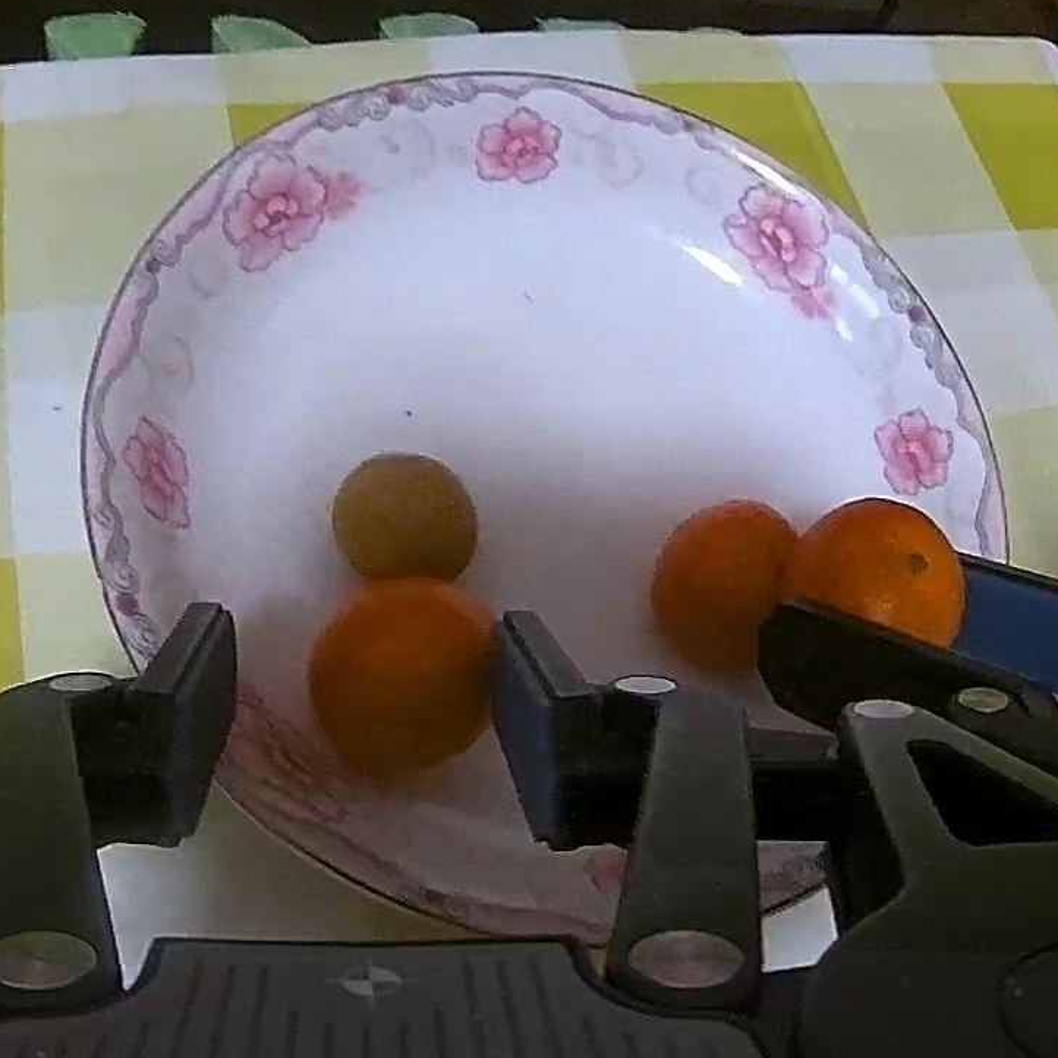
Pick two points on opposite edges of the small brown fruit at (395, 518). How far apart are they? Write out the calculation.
Actual span ~ 2.6 cm
Edge pixels: (331, 518), (476, 518)
Span in the image = 476 - 331 = 145 px
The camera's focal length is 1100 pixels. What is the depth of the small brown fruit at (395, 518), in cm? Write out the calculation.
Distance from the camera = focal length * actual span / span in the image = 1100 * 2.6 / 145 = 19.7 cm
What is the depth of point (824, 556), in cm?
17.2
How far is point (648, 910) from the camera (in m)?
0.07
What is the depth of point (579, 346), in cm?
24.2
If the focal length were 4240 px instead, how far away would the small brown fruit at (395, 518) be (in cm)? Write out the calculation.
Distance from the camera = focal length * actual span / span in the image = 4240 * 2.6 / 145 = 76.0 cm
